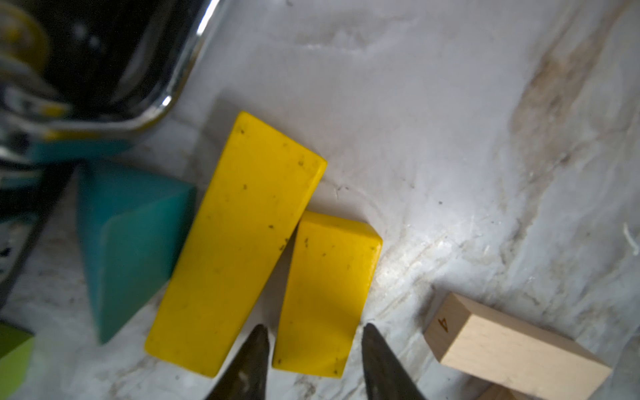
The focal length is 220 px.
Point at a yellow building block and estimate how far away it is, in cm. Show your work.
Position in the image: (267, 175)
Edges: (190, 229), (272, 268)
Span in pixels = √((272 − 190)² + (268 − 229)²) = 91 px
Real span ≈ 2.8 cm
Depth = focal length × real span / span in pixels = 220 × 2.8 / 91 = 6.8 cm
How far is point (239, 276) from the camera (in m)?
0.08
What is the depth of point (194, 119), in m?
0.08
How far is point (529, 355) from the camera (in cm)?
9.1
